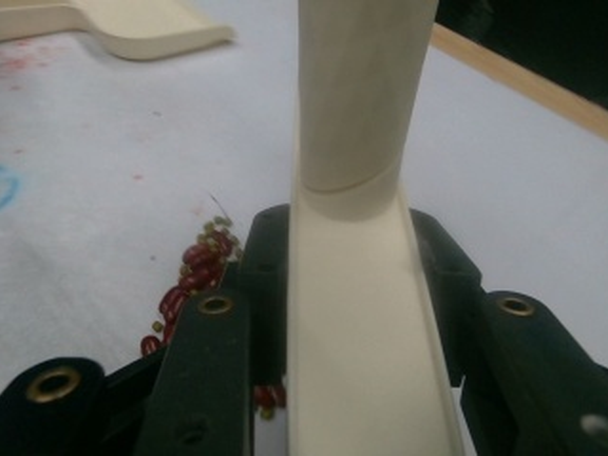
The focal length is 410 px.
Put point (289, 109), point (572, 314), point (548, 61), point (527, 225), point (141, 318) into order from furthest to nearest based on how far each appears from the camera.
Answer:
point (548, 61), point (289, 109), point (527, 225), point (572, 314), point (141, 318)

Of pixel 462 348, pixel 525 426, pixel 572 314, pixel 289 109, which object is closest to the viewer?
pixel 525 426

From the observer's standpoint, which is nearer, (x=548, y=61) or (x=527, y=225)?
(x=527, y=225)

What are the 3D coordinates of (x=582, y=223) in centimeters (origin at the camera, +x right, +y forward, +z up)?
(17.9, 26.2, 0.3)

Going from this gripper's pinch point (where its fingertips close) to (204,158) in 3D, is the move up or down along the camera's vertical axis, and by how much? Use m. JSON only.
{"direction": "up", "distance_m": 0.049}

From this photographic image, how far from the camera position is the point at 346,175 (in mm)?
92

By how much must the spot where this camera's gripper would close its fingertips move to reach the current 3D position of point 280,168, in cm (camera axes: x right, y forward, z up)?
(-2.4, 14.7, 4.4)

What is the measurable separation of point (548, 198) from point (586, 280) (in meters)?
0.07

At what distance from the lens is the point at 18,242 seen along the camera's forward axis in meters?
0.20

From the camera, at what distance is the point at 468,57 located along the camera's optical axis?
0.42 m

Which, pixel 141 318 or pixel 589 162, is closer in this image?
pixel 141 318

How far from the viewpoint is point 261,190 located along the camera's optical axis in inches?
9.59

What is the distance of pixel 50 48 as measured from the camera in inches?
12.42

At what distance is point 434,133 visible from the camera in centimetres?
30.4

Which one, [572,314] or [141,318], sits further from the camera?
[572,314]

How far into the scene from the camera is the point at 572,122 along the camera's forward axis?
342mm

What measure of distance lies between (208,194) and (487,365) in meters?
0.19

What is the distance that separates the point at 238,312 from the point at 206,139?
0.709ft

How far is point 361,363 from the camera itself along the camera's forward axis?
73 millimetres

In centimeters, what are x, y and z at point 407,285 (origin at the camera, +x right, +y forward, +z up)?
(2.1, 8.3, -1.2)

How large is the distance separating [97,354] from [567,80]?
5.897 feet

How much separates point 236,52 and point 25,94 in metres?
0.16

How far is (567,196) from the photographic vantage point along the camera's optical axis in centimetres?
27.7

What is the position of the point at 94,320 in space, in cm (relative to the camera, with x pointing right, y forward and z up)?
(-9.1, 17.9, -4.0)

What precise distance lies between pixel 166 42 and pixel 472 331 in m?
0.32

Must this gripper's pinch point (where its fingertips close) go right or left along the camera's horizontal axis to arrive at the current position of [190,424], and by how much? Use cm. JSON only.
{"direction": "left", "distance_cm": 2.3}

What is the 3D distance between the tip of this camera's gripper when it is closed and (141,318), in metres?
0.11
